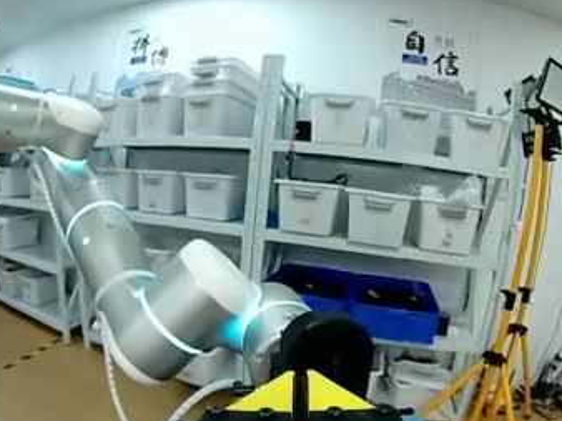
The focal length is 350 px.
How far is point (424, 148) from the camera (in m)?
1.491
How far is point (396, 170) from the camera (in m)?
1.896
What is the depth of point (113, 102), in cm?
169.7
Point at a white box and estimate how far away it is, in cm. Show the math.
Location: (379, 215)
Endpoints: (349, 214), (405, 222)
Apparent size = √((405 - 349)² + (222 - 214)²) = 57 px
True size ≈ 24.2 cm
Depth = focal length · true size / apparent size = 350 · 24.2 / 57 = 148.6 cm
